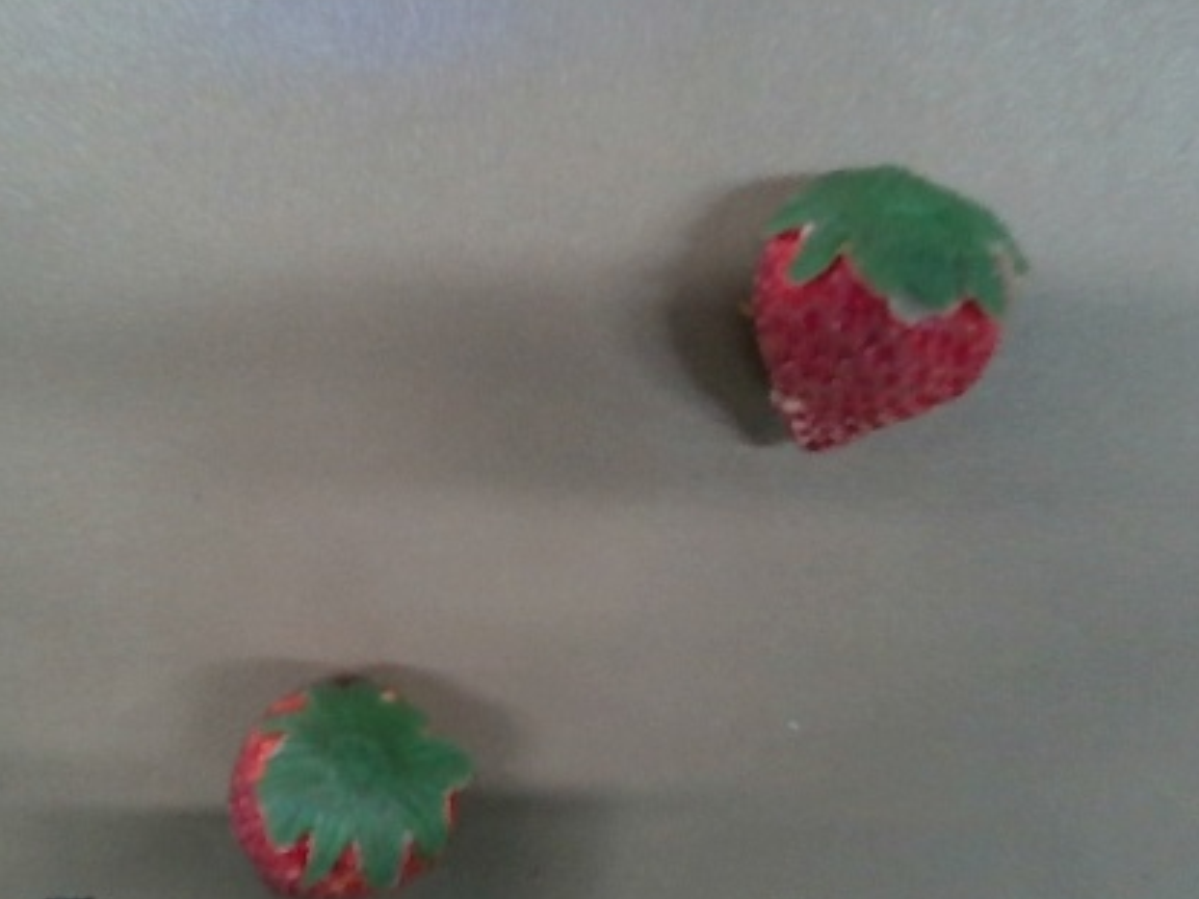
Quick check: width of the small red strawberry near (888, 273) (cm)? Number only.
3.1

